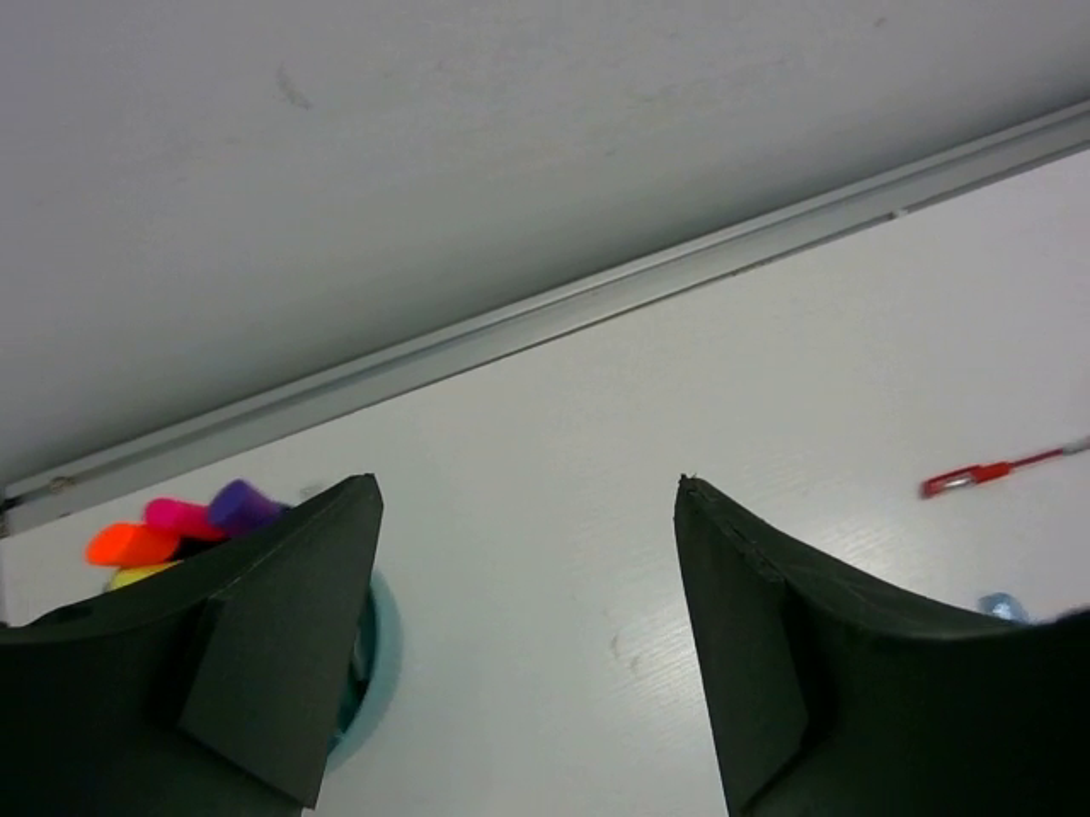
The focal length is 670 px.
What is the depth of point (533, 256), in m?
0.53
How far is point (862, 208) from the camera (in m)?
0.58
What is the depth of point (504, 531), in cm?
44.8
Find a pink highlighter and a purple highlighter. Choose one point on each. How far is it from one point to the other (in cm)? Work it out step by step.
Pink highlighter: at (179, 518), depth ≈ 31.8 cm
Purple highlighter: at (240, 509), depth ≈ 31.8 cm
Offset across the image ≈ 3.0 cm
Depth offset = 31.8 − 31.8 = 0.0 cm
Total distance = √(offset across the image² + depth offset²) = √(3.0² + 0.0²) = 3.0 cm
